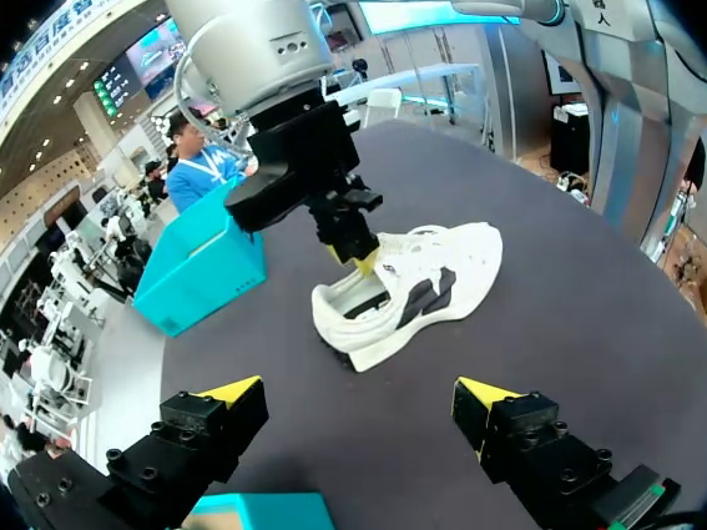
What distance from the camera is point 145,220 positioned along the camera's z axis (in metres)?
4.741

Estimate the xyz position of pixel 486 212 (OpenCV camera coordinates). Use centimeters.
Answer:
(25.1, -10.3, 44.9)

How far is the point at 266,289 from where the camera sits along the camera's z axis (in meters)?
0.508

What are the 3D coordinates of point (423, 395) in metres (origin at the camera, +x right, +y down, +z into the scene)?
(0.083, 0.154, 0.278)

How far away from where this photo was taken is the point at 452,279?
30.7 centimetres

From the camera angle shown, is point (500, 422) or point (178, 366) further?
point (178, 366)

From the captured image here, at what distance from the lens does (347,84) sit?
438.3cm

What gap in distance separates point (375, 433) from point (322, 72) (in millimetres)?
356

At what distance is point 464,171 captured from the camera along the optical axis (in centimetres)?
56.8

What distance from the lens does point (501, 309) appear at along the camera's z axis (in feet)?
1.032

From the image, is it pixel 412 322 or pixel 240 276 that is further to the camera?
pixel 240 276

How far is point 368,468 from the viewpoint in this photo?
23.5cm

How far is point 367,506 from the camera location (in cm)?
20.0

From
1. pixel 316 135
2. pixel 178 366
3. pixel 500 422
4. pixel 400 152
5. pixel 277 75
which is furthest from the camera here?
pixel 400 152

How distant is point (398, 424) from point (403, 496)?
0.298ft

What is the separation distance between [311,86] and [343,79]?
5664 millimetres

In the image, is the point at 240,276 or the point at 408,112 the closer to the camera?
the point at 240,276

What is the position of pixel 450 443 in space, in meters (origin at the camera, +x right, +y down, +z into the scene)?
(0.106, 0.194, 0.226)

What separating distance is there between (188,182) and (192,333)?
1.014 metres

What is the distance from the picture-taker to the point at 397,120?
0.997 meters

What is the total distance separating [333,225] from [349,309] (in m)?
0.144

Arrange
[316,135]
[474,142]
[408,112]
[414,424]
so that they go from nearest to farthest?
[316,135] → [414,424] → [474,142] → [408,112]

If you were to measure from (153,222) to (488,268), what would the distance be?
639.0 cm
